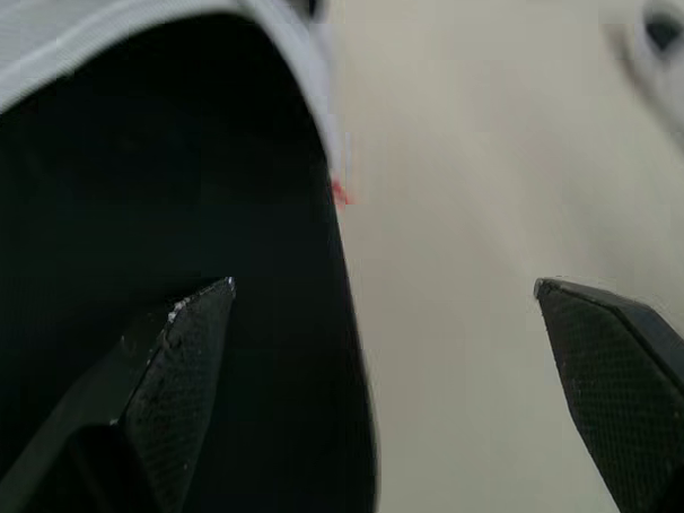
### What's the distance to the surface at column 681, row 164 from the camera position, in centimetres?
Approximately 30.8 cm.

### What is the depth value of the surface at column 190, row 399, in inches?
3.0 in.

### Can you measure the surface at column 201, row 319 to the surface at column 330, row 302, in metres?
~0.035 m

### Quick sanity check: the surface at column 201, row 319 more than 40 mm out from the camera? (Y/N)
Y.

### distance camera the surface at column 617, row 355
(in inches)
The camera is 2.7 in from the surface at column 617, row 355.

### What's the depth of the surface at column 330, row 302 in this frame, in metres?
Roughly 0.109 m.

